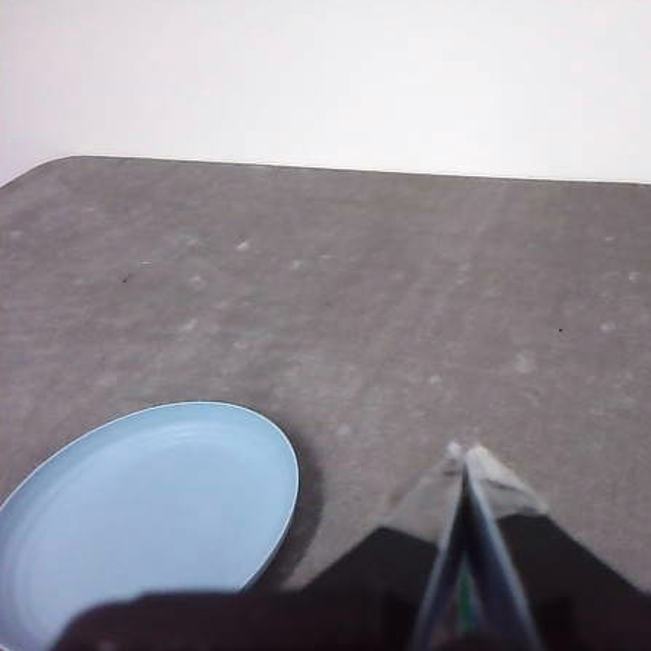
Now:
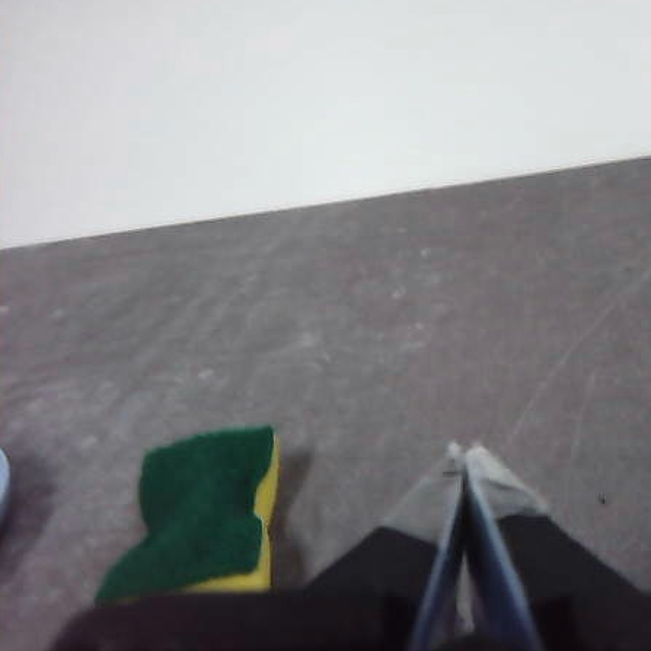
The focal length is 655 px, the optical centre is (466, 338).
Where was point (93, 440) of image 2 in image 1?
[347, 430]
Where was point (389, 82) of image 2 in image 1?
[625, 74]
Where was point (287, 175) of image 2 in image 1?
[500, 145]
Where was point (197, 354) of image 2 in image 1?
[425, 353]
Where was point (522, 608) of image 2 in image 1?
on the gripper
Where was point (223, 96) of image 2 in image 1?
[457, 62]
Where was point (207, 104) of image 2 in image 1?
[440, 67]
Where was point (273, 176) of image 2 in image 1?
[485, 144]
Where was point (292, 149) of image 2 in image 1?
[510, 122]
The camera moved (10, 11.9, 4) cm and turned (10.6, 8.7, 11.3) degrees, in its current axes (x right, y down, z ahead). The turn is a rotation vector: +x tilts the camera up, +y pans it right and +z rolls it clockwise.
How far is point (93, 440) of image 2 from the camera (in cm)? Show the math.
In image 1: (347, 430)
Lens distortion: small
Without the rotation = (347, 430) rotated by (-10.6, -8.7, -11.3) degrees = (267, 599)
Disparity in x = 267 − 93 = 174 px
Pixels from centre = 267 − 466 = -199 px
Depth = (focal length × move right − pixels from centre × move ahead) ÷ disparity = (655 × 10 − (-199) × 4) ÷ 174 = (6550 − (-796)) ÷ 174 = 7346 ÷ 174 = 42.2 cm
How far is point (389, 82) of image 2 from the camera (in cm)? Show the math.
In image 1: (625, 74)
Lens distortion: small
Without the rotation = (625, 74) rotated by (-10.6, -8.7, -11.3) degrees = (478, 195)
Disparity in y = 195 − 82 = 113 px
Pixels from centre = 195 − 338 = -143 px
Depth = (focal length × move down − pixels from centre × move ahead) ÷ disparity = (655 × 11.9 − (-143) × 4) ÷ 113 = (7794.5 − (-572)) ÷ 113 = 8366.5 ÷ 113 = 74.0 cm
